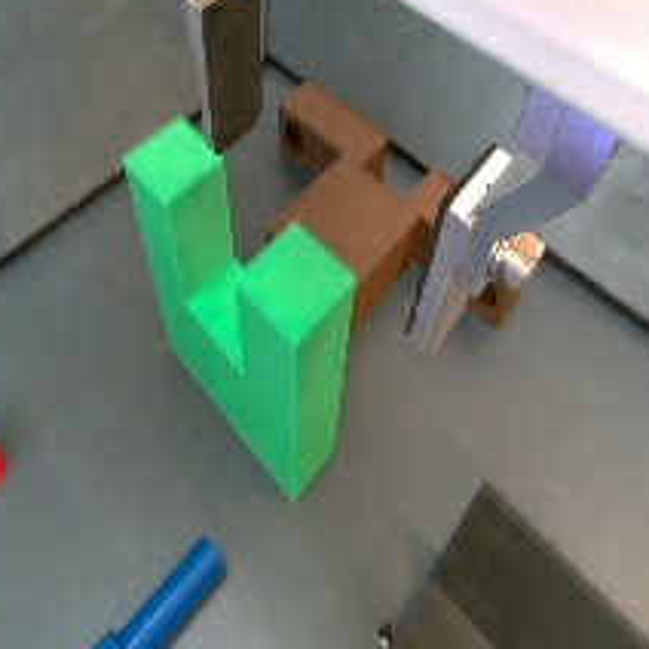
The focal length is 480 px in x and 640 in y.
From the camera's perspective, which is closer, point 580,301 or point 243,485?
point 243,485

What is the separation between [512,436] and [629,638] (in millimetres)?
86

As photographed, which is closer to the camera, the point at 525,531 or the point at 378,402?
the point at 525,531

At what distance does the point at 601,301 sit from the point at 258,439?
0.721ft

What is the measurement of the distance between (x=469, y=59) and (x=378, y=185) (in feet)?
0.327

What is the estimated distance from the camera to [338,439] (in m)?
0.249

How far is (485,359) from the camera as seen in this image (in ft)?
0.908

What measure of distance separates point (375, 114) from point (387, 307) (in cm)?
13.2

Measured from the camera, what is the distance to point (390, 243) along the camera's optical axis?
273 millimetres

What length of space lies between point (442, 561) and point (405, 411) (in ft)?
0.209

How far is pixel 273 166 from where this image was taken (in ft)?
1.127

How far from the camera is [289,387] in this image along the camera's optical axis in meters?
0.171

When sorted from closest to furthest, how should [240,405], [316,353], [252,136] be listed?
1. [316,353]
2. [240,405]
3. [252,136]

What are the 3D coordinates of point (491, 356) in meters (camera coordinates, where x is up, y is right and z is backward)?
(-0.014, 0.094, -0.278)

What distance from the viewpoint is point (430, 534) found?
0.230 meters

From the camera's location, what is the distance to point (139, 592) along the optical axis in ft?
0.682

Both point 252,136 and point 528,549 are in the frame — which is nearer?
point 528,549

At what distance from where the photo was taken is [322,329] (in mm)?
164

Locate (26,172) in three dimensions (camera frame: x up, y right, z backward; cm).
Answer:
(7.2, -18.9, -28.7)

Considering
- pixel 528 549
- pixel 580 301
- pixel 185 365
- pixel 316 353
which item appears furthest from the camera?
pixel 580 301

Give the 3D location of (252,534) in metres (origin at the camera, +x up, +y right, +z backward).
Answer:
(-0.073, -0.034, -0.223)

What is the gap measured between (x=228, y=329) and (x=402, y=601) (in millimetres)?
118

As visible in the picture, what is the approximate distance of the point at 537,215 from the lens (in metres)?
0.098
